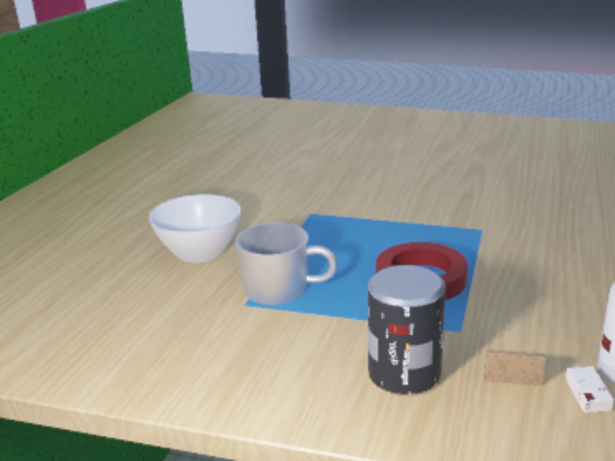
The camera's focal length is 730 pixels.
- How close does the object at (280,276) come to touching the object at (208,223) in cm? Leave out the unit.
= 4.8
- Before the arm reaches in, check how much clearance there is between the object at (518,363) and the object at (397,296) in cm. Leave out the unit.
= 4.3
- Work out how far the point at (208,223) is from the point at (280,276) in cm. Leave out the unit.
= 21.9
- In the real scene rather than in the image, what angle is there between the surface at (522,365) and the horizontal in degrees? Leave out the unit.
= 89
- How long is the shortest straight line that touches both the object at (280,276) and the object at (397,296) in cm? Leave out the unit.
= 14.0
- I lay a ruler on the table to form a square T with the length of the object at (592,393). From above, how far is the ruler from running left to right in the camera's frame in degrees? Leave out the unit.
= 0
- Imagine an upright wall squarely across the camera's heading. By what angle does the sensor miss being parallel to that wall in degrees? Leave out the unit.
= 26
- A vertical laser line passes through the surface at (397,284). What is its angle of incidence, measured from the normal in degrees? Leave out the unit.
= 0
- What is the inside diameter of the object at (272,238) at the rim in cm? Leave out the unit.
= 8.1
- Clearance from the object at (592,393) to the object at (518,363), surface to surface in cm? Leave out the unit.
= 2.5
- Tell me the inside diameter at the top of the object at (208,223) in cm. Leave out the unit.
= 11.5
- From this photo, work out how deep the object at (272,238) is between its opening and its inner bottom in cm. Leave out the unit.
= 6.5
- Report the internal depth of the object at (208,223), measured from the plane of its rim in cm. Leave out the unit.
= 5.6
